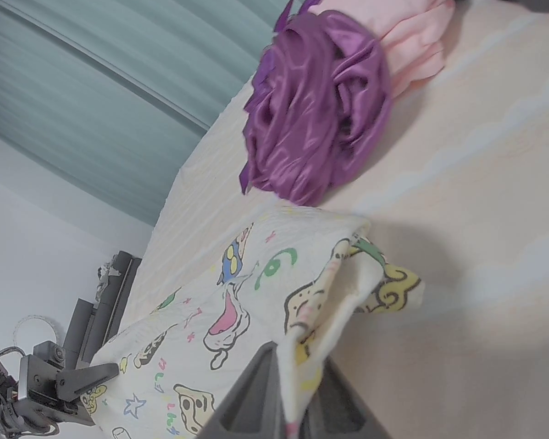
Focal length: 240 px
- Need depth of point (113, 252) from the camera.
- 231.6 cm
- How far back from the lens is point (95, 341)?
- 175.3 cm
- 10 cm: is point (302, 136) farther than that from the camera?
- yes
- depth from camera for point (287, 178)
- 18.5 cm
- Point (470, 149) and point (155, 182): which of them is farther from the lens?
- point (155, 182)
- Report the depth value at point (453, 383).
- 7.4 cm
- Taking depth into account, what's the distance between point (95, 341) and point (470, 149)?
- 269.3 cm
